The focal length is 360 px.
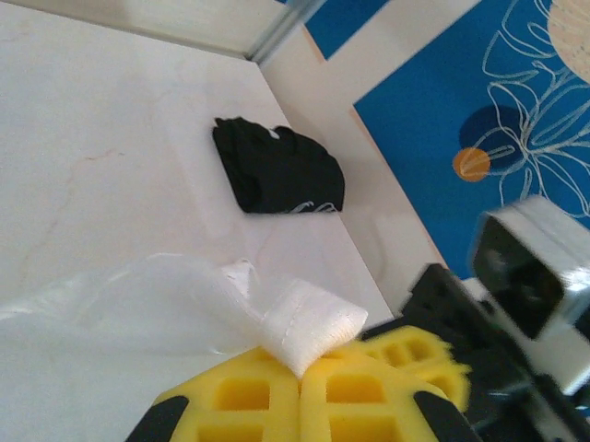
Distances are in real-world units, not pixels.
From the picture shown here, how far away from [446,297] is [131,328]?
12.54 inches

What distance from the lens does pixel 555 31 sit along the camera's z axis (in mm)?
543

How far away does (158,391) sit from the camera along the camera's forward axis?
362 millimetres

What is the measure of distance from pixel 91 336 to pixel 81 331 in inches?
0.42

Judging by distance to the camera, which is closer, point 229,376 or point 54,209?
point 229,376

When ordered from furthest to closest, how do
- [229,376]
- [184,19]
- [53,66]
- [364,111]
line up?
1. [364,111]
2. [184,19]
3. [53,66]
4. [229,376]

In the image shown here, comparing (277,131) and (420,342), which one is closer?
(420,342)

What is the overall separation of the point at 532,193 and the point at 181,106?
1.955 ft

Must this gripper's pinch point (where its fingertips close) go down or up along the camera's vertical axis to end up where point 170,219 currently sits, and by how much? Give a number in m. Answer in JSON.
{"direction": "up", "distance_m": 0.036}

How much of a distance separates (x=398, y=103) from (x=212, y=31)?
39.0 cm

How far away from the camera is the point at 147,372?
0.36 meters

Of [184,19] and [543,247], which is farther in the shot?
[184,19]

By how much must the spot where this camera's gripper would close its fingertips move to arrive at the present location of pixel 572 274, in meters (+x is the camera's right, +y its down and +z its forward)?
(0.088, -0.017, 0.022)

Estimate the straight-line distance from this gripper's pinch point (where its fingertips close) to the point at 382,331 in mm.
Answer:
84

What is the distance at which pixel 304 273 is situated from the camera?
0.60 m

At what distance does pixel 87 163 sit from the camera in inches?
16.66

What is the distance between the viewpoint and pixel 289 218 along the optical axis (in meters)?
0.64

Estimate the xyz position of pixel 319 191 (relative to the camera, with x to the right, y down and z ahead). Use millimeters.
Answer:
(43, -53, 658)

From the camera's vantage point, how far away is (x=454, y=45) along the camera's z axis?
2.042ft

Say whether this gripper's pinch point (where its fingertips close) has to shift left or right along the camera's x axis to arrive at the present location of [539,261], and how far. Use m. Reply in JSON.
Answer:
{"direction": "right", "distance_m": 0.081}

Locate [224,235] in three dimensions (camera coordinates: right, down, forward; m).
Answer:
(-0.102, 0.021, 0.519)

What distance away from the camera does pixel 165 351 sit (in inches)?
15.18

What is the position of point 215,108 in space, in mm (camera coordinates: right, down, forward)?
(-141, -198, 637)

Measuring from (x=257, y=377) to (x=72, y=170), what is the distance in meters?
0.42

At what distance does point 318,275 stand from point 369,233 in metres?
0.21

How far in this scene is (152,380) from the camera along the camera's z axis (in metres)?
0.36

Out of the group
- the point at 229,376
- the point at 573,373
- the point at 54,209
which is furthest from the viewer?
the point at 54,209
